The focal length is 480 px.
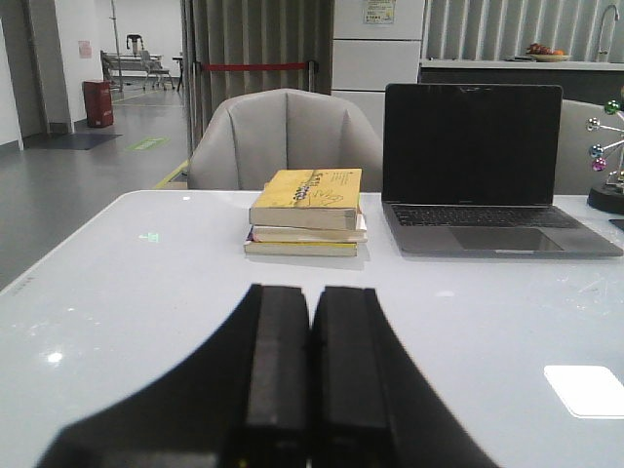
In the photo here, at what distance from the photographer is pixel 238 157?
45.93 inches

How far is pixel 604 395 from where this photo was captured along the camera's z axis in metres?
0.396

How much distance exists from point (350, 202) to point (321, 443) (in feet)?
1.924

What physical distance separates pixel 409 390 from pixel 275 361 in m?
0.024

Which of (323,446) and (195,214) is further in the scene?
(195,214)

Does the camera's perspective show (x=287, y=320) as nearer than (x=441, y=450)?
No

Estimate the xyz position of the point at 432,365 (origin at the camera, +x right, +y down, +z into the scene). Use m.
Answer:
(0.107, 0.137, 0.431)

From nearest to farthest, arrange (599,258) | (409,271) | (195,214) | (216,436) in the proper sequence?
1. (216,436)
2. (409,271)
3. (599,258)
4. (195,214)

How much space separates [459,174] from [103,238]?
23.19 inches

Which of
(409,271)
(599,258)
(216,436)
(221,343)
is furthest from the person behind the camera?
(599,258)

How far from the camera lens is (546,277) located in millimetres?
599

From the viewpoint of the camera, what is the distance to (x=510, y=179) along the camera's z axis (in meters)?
0.840

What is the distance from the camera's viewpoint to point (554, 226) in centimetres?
74.6

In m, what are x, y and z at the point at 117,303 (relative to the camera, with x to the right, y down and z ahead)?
(-0.215, 0.101, 0.529)

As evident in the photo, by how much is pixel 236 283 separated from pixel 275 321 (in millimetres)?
486

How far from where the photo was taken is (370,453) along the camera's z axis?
68mm

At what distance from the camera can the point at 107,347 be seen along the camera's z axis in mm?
452

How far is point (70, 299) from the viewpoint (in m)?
0.538

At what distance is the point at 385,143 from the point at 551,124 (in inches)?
11.16

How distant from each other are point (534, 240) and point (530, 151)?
0.212 meters

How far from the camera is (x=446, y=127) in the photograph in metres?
0.824

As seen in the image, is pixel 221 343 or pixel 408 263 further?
pixel 408 263

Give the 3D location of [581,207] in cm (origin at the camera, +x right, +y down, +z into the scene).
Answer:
(48.6, -0.9, 87.2)
